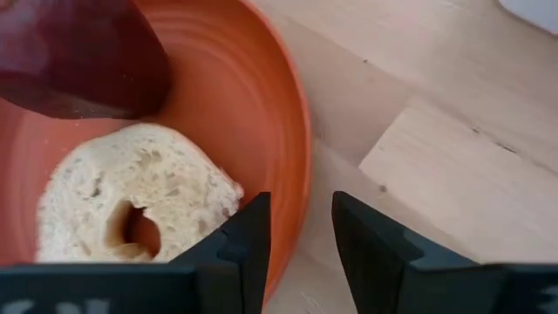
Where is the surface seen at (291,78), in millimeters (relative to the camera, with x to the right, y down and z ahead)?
(7, -36, 133)

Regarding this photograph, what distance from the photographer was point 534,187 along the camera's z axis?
11.0cm

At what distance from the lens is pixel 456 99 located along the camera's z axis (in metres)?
0.123

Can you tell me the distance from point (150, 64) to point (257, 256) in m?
0.113

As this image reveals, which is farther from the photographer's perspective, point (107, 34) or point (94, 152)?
point (94, 152)

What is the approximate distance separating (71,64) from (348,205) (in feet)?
0.374

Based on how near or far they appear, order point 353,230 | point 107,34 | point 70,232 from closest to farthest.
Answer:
point 353,230 < point 107,34 < point 70,232

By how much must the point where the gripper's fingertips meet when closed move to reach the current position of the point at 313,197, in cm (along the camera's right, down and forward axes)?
(0.7, 0.2, 2.7)

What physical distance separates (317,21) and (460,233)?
121mm

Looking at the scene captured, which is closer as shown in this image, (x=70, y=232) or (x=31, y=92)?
(x=31, y=92)

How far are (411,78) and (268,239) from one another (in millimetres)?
99

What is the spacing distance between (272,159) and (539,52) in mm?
122

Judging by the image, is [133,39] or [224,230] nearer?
[224,230]

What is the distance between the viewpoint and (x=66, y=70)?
10.5cm

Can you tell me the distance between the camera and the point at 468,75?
0.403 feet

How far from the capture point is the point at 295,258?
13.4cm

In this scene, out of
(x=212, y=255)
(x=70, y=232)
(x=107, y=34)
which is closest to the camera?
(x=212, y=255)

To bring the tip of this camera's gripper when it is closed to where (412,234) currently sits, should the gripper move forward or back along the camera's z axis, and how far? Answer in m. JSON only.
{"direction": "back", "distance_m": 0.041}

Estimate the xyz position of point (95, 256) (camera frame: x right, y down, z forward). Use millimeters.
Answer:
(-86, 48, 133)

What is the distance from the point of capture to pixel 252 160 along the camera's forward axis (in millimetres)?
143

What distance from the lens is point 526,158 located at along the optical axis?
0.367 feet

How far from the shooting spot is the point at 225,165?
0.478 feet

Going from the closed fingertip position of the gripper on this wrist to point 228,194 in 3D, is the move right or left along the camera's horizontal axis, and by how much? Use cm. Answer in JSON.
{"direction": "left", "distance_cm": 3.3}

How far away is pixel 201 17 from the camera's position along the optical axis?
156 millimetres

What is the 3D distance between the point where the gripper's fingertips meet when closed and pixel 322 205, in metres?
0.027

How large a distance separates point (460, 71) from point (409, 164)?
4.7 cm

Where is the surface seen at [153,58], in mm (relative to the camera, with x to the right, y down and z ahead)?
(-62, -48, 141)
